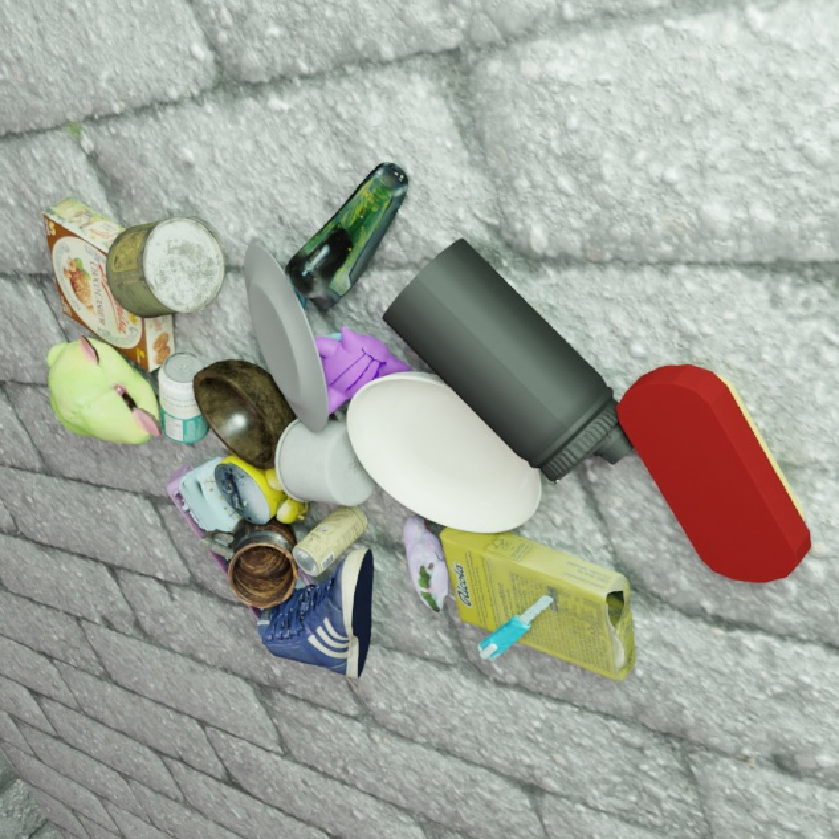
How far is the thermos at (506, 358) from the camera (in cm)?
90.9
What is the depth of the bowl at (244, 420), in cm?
121.9
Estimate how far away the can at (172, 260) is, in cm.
114.9
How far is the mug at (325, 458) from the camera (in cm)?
116.1
